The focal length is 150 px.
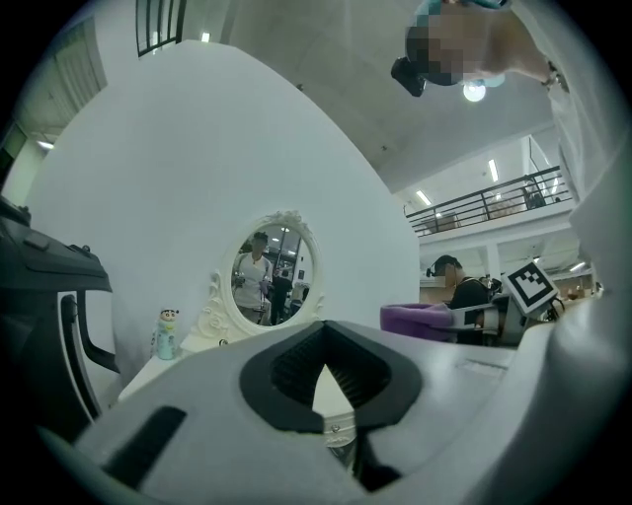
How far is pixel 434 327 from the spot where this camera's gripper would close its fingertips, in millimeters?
183

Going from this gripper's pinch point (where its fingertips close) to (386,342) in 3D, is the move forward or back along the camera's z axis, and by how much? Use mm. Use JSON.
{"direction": "back", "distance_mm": 39}

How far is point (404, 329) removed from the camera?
0.194 metres

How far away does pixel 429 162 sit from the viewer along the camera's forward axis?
349.4cm

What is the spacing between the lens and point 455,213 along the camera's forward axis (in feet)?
10.142

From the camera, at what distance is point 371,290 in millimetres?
1169

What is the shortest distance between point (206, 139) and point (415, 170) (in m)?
5.270

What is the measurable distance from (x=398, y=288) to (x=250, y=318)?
54.11 inches

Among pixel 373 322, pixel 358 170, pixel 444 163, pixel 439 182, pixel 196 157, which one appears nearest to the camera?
pixel 196 157

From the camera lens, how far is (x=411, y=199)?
4.731 metres

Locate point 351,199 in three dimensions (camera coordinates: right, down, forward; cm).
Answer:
(26.4, -43.0, 121.4)

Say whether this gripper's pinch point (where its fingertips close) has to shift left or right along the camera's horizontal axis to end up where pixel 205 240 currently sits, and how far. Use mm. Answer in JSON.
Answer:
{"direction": "left", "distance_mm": 565}

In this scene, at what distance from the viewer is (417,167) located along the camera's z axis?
3.832m

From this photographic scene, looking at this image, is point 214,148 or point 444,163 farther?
point 444,163

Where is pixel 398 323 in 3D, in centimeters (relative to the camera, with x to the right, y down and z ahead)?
(12.3, 11.5, 20.5)

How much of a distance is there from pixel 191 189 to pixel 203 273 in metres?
0.444

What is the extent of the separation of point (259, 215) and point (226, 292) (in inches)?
17.28

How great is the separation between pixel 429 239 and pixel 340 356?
430.6 cm

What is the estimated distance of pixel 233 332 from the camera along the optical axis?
62.4cm

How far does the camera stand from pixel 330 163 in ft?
3.815

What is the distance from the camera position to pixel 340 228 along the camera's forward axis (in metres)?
1.084

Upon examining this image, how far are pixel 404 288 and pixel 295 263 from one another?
4.167 ft

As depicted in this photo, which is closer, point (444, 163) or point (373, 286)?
point (373, 286)

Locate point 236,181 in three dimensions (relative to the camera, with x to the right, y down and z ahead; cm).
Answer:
(-47.1, -38.8, 73.6)

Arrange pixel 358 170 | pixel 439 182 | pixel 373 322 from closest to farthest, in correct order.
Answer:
1. pixel 373 322
2. pixel 358 170
3. pixel 439 182

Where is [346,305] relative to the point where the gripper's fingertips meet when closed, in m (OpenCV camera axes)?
(0.175, 0.333, 0.890)
